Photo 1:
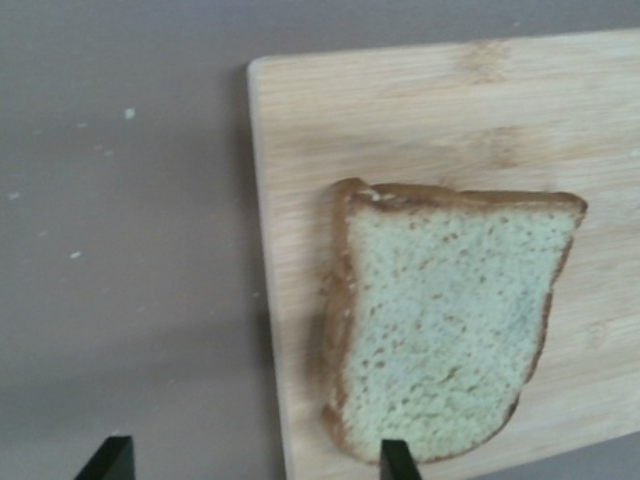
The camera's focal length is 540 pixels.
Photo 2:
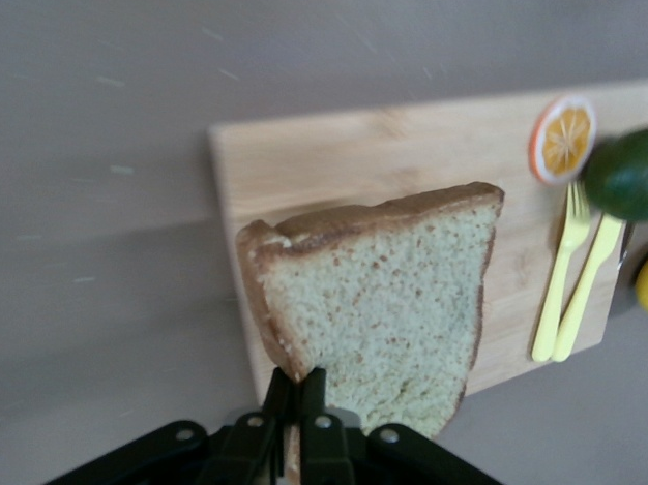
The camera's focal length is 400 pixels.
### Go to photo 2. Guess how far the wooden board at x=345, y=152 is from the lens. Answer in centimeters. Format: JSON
{"answer_cm": 22.7}

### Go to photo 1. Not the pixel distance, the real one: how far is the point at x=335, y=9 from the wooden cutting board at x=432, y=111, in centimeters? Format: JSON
{"answer_cm": 5.8}

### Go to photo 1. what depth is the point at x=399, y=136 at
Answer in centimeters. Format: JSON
{"answer_cm": 23.1}

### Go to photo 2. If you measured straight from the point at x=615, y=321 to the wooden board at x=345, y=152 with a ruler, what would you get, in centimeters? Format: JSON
{"answer_cm": 35.6}

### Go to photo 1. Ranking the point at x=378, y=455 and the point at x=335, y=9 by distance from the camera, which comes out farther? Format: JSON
{"answer": "point at x=378, y=455"}

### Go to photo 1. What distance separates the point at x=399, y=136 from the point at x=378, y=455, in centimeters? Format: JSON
{"answer_cm": 15.4}

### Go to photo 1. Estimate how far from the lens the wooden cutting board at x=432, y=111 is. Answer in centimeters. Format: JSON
{"answer_cm": 23.2}

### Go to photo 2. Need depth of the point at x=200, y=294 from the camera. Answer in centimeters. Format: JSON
{"answer_cm": 23.7}

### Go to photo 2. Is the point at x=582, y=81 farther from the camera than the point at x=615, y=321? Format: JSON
{"answer": false}

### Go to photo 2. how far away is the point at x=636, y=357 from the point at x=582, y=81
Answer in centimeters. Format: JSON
{"answer_cm": 32.9}

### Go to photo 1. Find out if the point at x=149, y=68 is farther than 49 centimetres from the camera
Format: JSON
{"answer": false}

